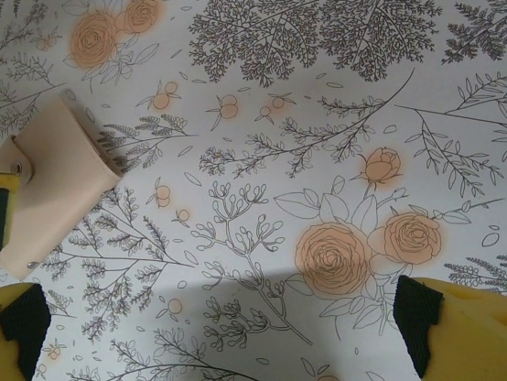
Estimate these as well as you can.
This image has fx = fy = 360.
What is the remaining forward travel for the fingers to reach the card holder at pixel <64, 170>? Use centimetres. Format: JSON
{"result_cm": 14.2}

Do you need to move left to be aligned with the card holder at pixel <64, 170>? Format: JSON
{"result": true}

